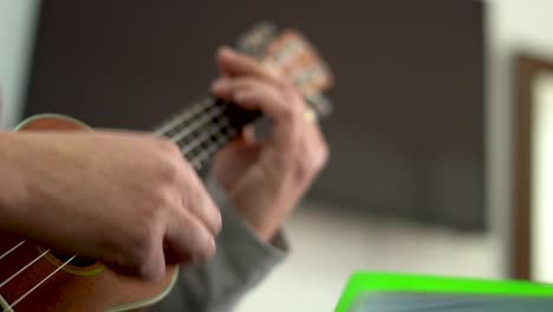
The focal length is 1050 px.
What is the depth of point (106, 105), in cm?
112.5
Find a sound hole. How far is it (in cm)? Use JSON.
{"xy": [75, 261], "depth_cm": 65.5}
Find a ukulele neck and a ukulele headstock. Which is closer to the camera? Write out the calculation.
Ukulele neck: pixel (206, 129), depth ≈ 83.3 cm
Ukulele headstock: pixel (291, 62), depth ≈ 96.0 cm
Comparison: 83.3 < 96.0
Closer: ukulele neck
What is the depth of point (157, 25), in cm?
117.9
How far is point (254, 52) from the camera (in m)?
0.951
